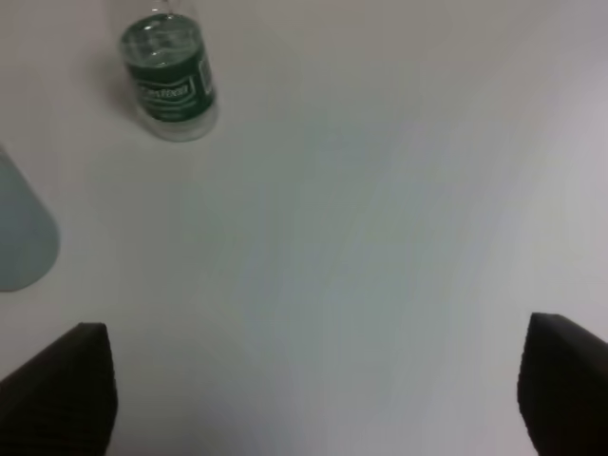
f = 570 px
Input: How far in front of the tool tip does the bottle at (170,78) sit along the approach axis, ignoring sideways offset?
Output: 28.9 cm.
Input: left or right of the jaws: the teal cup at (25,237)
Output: Left.
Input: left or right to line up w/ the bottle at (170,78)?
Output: Left.
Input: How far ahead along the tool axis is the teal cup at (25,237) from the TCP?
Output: 22.1 cm.
